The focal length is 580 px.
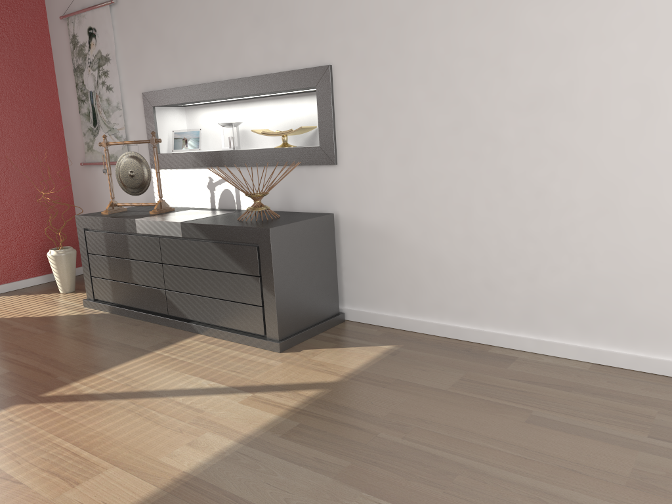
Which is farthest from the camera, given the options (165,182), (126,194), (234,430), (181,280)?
(126,194)

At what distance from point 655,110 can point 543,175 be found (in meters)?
0.48

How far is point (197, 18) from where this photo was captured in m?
3.52

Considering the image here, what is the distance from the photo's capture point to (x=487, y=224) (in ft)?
8.74

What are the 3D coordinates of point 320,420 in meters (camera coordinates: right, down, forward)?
(-0.06, 0.61, 2.12)

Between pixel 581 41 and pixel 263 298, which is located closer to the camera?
pixel 581 41

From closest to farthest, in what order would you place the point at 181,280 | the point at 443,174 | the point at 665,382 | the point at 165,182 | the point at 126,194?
the point at 665,382 → the point at 443,174 → the point at 181,280 → the point at 165,182 → the point at 126,194

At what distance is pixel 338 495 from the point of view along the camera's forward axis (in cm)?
167

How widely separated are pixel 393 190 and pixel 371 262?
0.41m

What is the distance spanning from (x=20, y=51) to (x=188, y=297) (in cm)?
260

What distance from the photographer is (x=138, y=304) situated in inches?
137

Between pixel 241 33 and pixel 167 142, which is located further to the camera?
pixel 167 142

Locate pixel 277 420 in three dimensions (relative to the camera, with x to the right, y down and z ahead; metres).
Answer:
(-0.22, 0.62, 2.14)

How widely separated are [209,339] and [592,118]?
209 cm

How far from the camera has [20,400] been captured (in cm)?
244

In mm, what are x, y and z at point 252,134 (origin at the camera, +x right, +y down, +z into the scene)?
(-538, -759, 3770)

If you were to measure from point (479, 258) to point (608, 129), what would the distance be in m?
0.78

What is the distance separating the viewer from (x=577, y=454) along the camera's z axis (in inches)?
71.2

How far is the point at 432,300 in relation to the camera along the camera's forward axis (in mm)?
2916

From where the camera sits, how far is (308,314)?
299cm

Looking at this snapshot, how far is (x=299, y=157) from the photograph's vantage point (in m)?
3.23

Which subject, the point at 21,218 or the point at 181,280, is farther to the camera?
the point at 21,218

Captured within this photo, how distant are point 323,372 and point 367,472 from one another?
799 millimetres
